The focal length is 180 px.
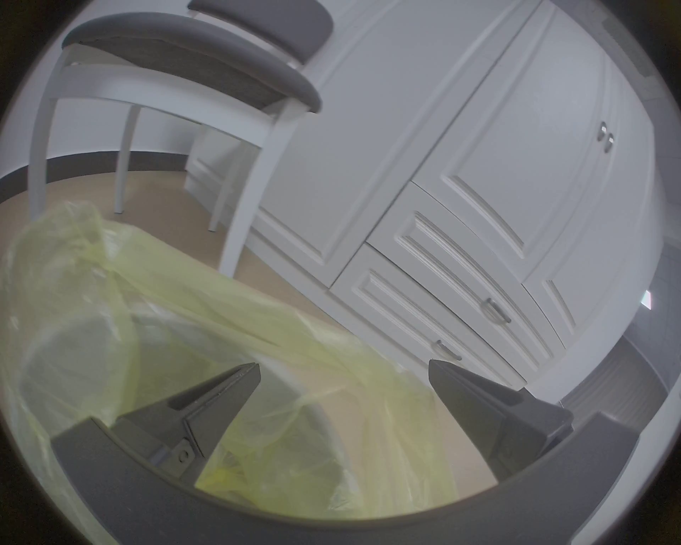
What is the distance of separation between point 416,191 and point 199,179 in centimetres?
77.2

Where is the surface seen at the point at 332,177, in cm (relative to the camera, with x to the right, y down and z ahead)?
(-1.9, -24.0, 43.4)

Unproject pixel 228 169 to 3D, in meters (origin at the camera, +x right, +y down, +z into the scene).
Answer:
(-0.379, -0.350, 0.510)

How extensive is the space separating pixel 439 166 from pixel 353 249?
0.291 m

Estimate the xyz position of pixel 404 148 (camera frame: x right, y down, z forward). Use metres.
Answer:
(0.147, -0.287, 0.363)

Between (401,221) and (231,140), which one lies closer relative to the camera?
(401,221)

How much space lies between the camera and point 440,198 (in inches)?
14.76

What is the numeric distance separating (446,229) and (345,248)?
0.255 m

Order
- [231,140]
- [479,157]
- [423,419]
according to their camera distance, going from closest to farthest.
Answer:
[479,157] → [423,419] → [231,140]

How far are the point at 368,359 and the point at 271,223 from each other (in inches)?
19.61

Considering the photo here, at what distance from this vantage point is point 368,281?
19.44 inches

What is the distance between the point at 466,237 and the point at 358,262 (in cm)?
27.8

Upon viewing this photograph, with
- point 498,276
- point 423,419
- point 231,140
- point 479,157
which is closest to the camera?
point 479,157

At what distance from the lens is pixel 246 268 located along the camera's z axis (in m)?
0.524

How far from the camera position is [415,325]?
0.489 m

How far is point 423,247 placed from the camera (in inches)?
16.43

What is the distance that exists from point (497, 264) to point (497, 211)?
128 mm

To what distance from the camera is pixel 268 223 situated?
52.9 cm

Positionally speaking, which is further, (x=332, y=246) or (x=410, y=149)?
(x=332, y=246)

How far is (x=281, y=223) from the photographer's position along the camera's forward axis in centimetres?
52.0

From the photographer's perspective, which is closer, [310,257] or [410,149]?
[410,149]

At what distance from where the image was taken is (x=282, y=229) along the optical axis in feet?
1.724

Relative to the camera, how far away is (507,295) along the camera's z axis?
379 mm
